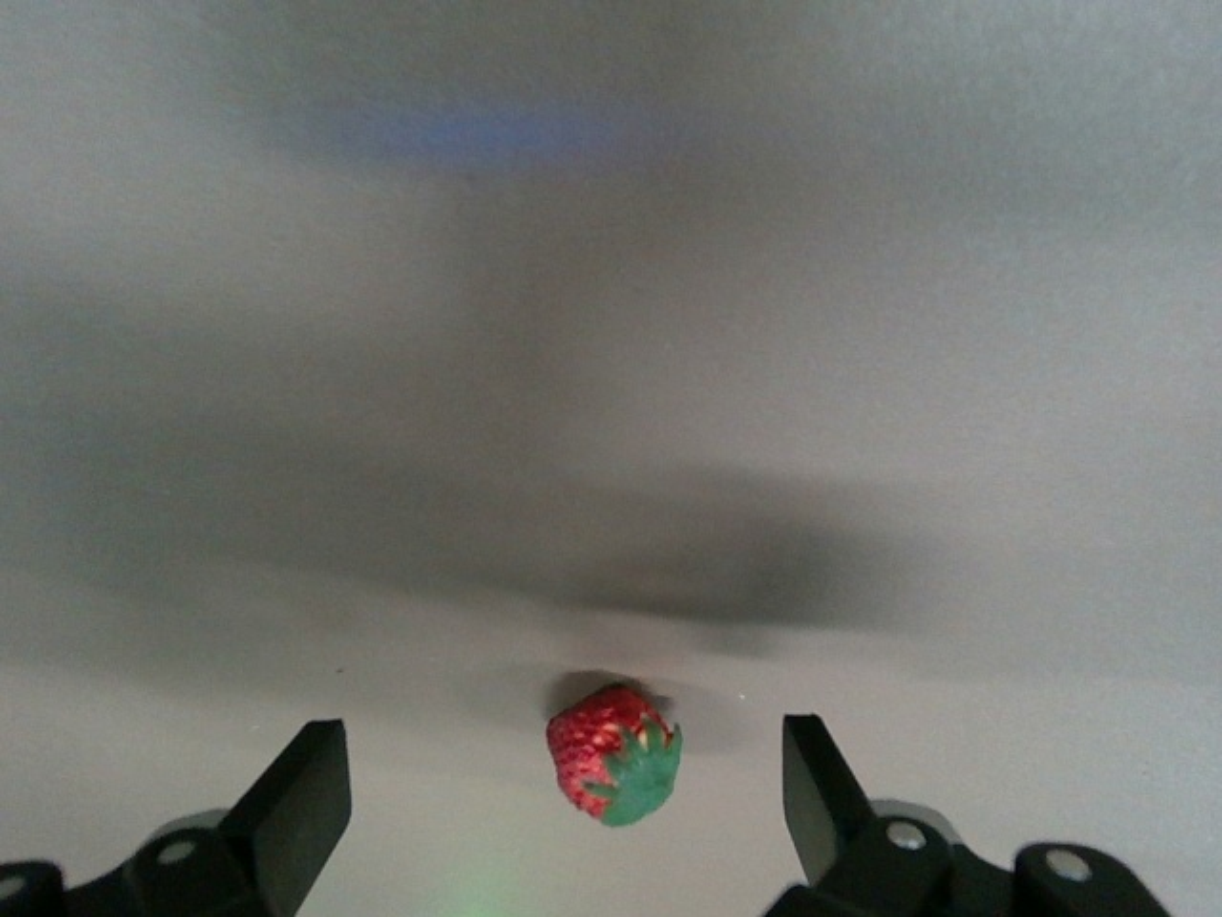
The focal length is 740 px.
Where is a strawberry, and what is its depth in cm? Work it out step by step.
Pixel: (613, 746)
Endpoints: (585, 700), (651, 811)
Apparent size = √((651 − 585)² + (811 − 700)²) = 129 px
Physical size ≈ 3.2 cm
Distance = focal length × physical size ÷ apparent size = 740 × 3.2 ÷ 129 = 18.4 cm
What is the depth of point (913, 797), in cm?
20.9
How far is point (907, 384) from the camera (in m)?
0.136
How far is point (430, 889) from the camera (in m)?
0.277
